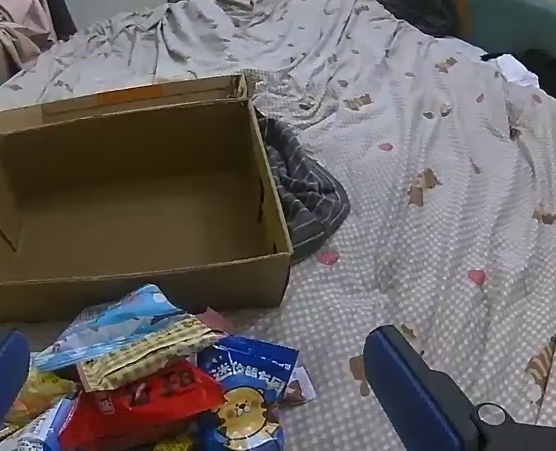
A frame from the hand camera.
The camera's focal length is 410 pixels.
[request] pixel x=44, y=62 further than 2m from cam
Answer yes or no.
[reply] No
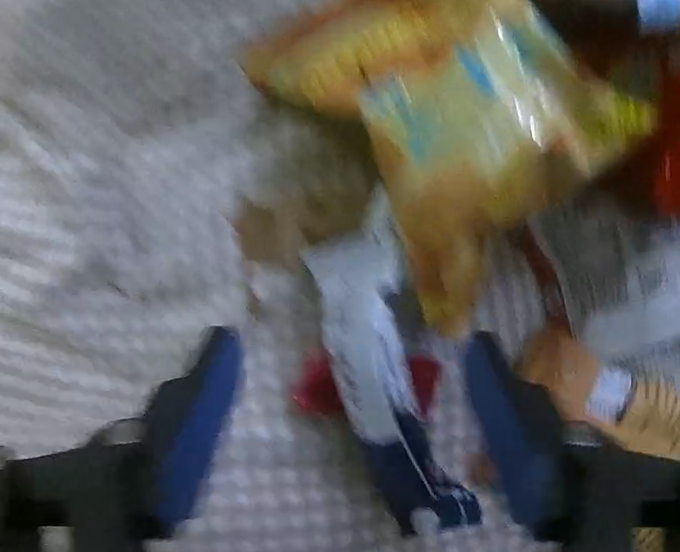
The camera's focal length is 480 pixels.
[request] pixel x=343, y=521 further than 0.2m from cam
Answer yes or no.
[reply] No
